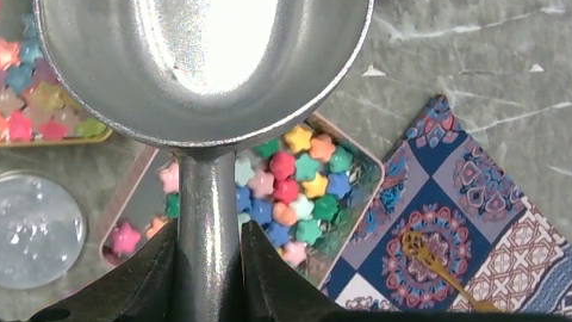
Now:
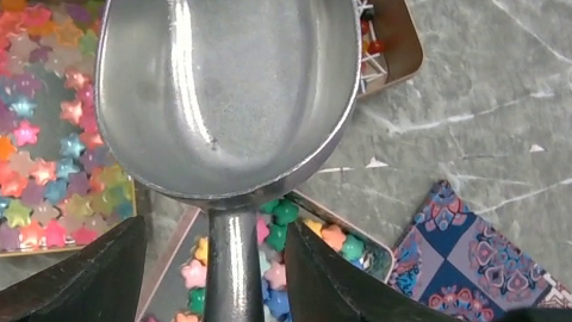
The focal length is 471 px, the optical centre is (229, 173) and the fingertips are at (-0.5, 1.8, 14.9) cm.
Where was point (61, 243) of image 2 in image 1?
[26, 138]
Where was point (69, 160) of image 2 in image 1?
[35, 42]
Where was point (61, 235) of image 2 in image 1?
[27, 128]
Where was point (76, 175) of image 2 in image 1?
[44, 61]
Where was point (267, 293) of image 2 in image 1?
[249, 204]
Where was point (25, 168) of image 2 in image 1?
out of view
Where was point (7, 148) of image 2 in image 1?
out of view
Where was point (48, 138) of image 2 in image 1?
[9, 15]
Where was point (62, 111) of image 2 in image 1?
out of view
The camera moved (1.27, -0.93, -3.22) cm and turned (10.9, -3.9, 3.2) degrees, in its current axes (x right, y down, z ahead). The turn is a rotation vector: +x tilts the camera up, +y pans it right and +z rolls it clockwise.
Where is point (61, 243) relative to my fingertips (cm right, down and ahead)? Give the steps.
Match in image 1: (26, 138)
Lens distortion: small
Without the rotation = (26, 138) rotated by (-10.9, 3.9, -3.2) degrees = (63, 238)
Disparity in y = 238 − 243 = -5 px, too small to triangulate
Depth by eye ≈ 36.5 cm
Right of the camera = (x − centre x) × depth / focal length = (61 − 229) × 36.5 / 471 = -13.0 cm
Down from the camera = (y − centre y) × depth / focal length = (243 − 173) × 36.5 / 471 = 5.4 cm
Offset = (right, down, depth) − fingertips = (-13.0, 5.4, 36.5) − (-0.5, 1.8, 14.9) = (-12.5, 3.6, 21.6) cm
Between the fingers? no
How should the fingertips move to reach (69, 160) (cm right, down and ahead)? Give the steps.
Match in image 1: (35, 42)
Lens distortion: small
Without the rotation = (35, 42) rotated by (-10.9, 3.9, -3.2) degrees = (73, 146)
Disparity in y = 146 − 160 = -14 px
Pixels from centre = 146 − 173 = -27 px
Depth = (focal length × move down − pixels from centre × move ahead) / disparity = (471 × (-0.93) − (-27) × (-3.22)) / (-14) = (-438.03 − 86.94) / (-14) = -524.97 / (-14) = 37.5 cm
Right of the camera = (x − centre x) × depth / focal length = (69 − 229) × 37.5 / 471 = -12.7 cm
Down from the camera = (y − centre y) × depth / focal length = (160 − 173) × 37.5 / 471 = -1.0 cm
Offset = (right, down, depth) − fingertips = (-12.7, -1.0, 37.5) − (-0.5, 1.8, 14.9) = (-12.2, -2.8, 22.6) cm
Between the fingers? no
